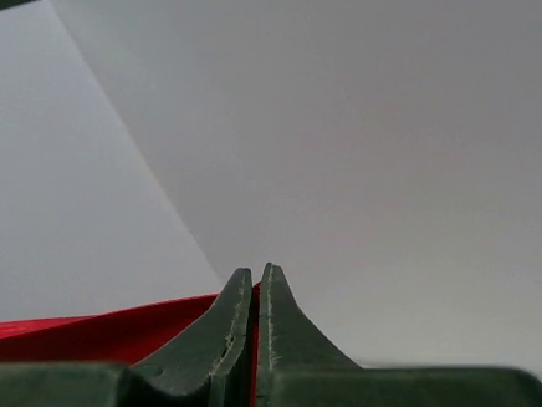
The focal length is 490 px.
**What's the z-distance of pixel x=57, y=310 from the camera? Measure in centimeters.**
88.1 cm

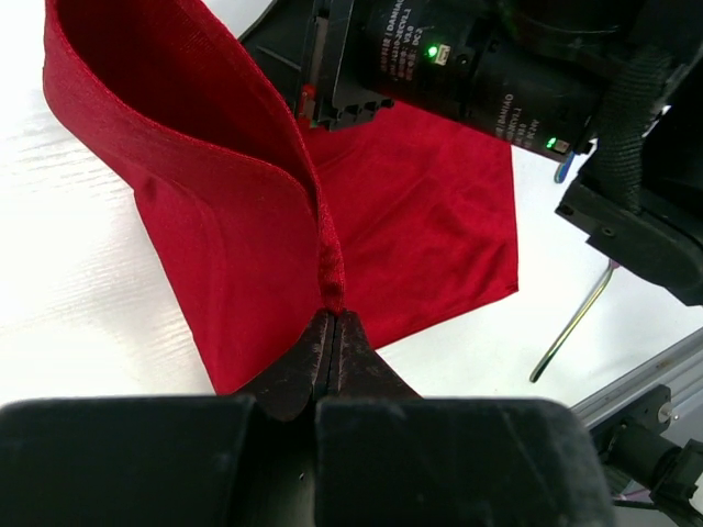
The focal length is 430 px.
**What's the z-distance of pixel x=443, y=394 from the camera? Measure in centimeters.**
40.6 cm

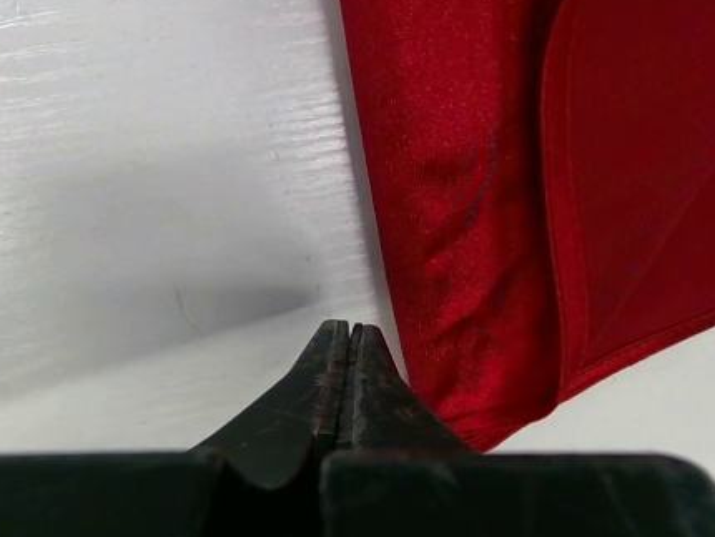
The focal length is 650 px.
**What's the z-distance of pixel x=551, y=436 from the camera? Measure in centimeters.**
21.6 cm

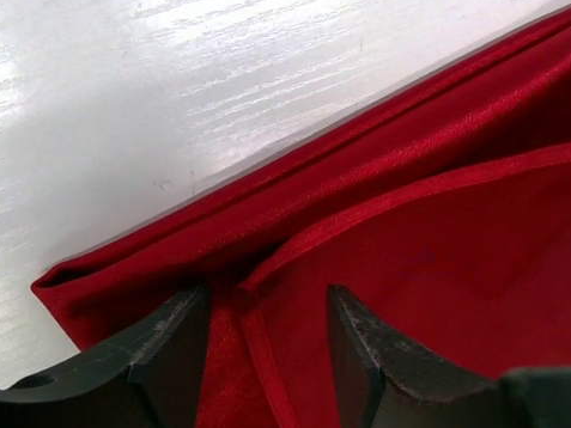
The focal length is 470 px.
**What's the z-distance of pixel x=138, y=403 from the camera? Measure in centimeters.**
7.7 cm

